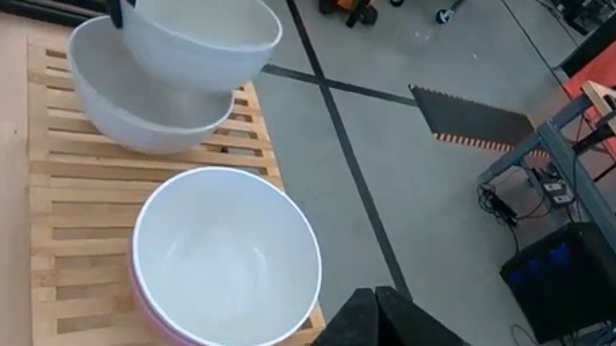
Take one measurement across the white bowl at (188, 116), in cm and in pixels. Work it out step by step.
Physical span: about 13.7 cm
Edges: (68, 52), (207, 137)
Apparent span = sqrt((207 - 68)^2 + (137 - 52)^2) = 163 px
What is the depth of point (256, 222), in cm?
38.5
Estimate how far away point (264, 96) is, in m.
2.158
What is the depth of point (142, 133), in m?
0.372
